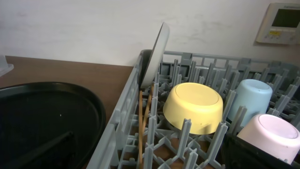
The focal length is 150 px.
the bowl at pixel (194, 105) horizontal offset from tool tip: right: 0.077 metres
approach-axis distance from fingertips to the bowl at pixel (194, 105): 0.148 metres
